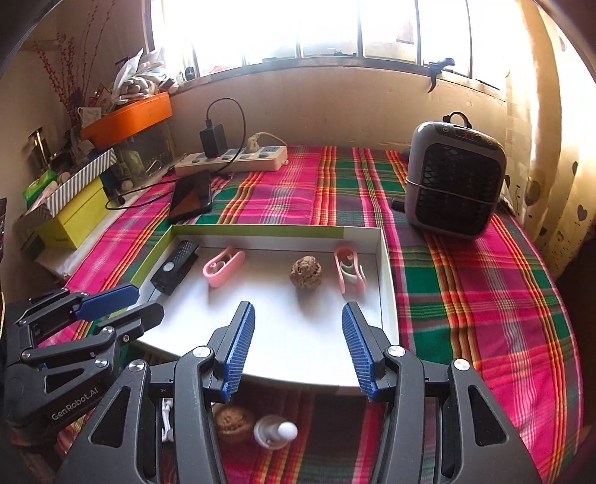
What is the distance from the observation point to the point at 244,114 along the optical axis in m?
0.500

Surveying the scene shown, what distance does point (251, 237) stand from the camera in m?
0.243

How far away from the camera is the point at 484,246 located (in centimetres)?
22.7

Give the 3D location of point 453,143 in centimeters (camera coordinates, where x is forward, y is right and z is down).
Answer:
(17.1, 15.8, -10.7)

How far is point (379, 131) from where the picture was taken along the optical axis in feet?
1.536

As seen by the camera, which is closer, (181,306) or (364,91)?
(181,306)

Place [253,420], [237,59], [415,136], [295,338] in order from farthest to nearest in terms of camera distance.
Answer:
1. [237,59]
2. [415,136]
3. [295,338]
4. [253,420]

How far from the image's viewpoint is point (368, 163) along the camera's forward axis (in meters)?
0.412

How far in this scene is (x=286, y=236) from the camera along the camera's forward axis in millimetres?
235

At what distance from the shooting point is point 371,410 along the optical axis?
4.99 inches

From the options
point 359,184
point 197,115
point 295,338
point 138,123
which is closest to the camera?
point 295,338

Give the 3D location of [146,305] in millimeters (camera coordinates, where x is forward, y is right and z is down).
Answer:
(126, -99, 37)

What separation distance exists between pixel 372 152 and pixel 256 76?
33.2 centimetres

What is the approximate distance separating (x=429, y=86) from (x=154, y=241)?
0.628 metres

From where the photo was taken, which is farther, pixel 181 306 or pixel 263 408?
pixel 181 306

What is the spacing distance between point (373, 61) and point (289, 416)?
0.609m

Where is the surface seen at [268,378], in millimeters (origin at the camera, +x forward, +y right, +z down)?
(122, -17, 78)

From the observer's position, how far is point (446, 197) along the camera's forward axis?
208 millimetres

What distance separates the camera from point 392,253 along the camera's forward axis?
9.24 inches

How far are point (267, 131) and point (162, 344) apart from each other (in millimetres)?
525

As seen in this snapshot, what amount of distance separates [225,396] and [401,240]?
0.800 feet

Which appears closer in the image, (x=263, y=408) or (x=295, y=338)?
(x=263, y=408)

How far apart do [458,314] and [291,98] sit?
53.5 cm
